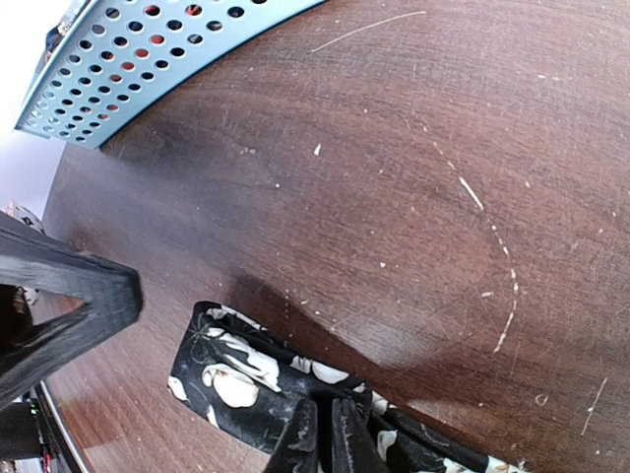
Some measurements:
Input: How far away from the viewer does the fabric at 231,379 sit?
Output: Maybe 0.099 metres.
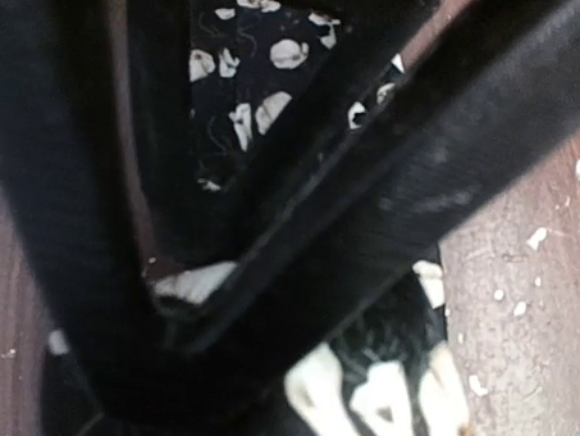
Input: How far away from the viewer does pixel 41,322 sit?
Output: Maybe 0.115 metres.
